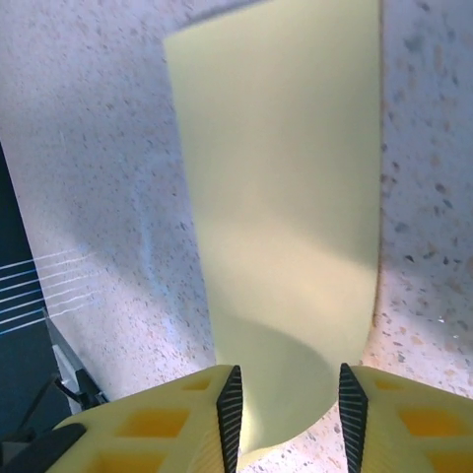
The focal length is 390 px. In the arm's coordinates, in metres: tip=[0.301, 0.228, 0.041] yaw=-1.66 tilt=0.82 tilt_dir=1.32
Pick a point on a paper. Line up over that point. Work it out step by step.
Paper: pixel (276, 79)
Where the gripper would land: (375, 328)
Gap right in the image ≈ -0.039 m
Gap up in the image ≈ 0.071 m
Image right, in the arm's axes = (cos(yaw), sin(yaw)) = (cos(-1.66), sin(-1.66)) = (-0.089, -0.996)
Image up, in the arm's axes = (-sin(yaw), cos(yaw)) = (0.996, -0.089)
Move = gap right × image right + gap up × image up = -0.039 × (-0.089, -0.996) + 0.071 × (0.996, -0.089) = (0.074, 0.033) m
Goal = tip + move = (0.301, 0.228) + (0.074, 0.033) = (0.375, 0.261) m
Length of the move = √(0.074² + 0.033²) = 0.081 m
Lined up already (within 0.02 m)? 0.081 ≥ 0.02, so no
